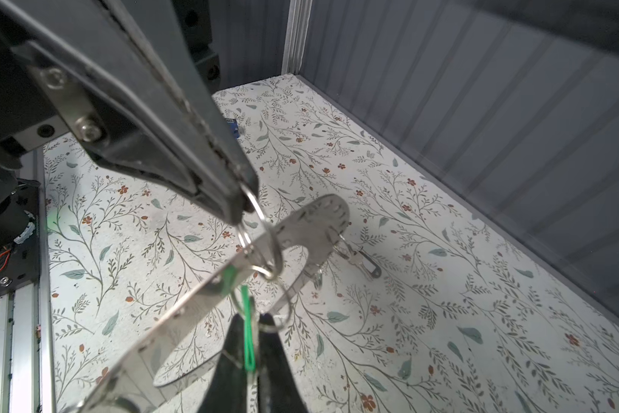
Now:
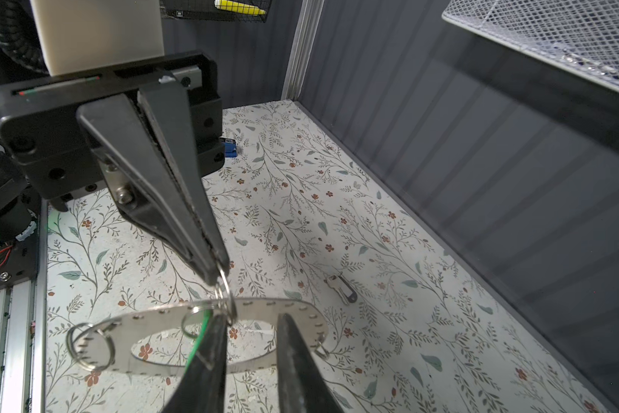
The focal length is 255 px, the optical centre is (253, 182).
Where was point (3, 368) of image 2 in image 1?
[10, 376]
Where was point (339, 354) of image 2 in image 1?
[367, 334]
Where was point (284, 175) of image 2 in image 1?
[291, 151]
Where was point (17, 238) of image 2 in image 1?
[16, 240]
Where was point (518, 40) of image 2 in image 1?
out of view
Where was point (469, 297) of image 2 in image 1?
[505, 261]
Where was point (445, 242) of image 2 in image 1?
[473, 206]
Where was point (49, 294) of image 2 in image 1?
[53, 296]
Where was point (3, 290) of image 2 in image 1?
[5, 295]
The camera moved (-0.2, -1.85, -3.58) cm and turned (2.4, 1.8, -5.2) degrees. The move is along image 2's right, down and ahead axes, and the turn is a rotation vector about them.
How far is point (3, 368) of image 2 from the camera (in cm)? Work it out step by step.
In image 1: (10, 376)
Lens distortion: small, but non-square pixels can throw off triangulation
Estimated depth ≈ 32.6 cm
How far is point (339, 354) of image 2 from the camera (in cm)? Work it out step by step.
In image 1: (367, 334)
Lens distortion: small, but non-square pixels can throw off triangulation
Estimated depth ≈ 38.1 cm
